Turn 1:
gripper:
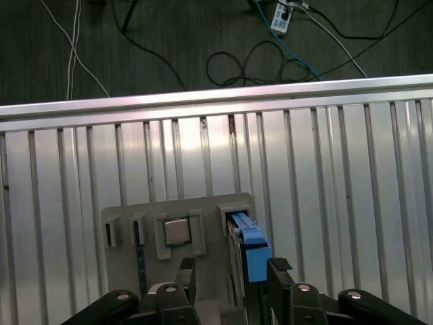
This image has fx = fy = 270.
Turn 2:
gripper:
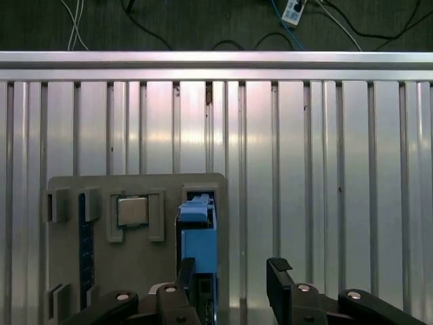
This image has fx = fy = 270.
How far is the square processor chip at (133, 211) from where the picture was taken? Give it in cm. 30.3 cm
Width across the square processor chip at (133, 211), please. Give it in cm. 3.3 cm
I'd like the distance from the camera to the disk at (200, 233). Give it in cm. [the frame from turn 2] 16.2 cm
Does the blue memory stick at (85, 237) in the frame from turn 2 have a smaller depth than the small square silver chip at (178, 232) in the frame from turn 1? Yes
